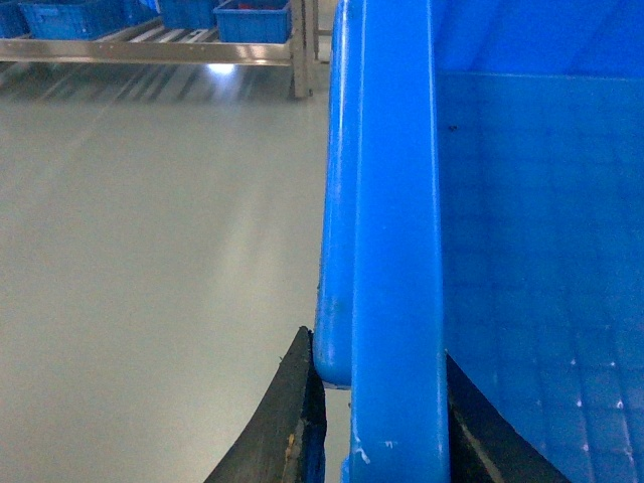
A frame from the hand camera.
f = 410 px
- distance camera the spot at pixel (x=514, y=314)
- 22.8 centimeters.
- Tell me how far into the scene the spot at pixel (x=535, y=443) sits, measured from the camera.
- The camera is 19.1 centimeters from the spot at pixel (x=535, y=443).
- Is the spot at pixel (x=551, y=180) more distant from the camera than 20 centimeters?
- Yes.
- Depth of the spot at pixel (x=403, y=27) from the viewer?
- Roughly 8.8 centimeters from the viewpoint.
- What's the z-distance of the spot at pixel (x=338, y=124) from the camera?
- About 8.7 centimeters.
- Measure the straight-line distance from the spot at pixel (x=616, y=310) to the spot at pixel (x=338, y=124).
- Estimated: 22.6 centimeters.
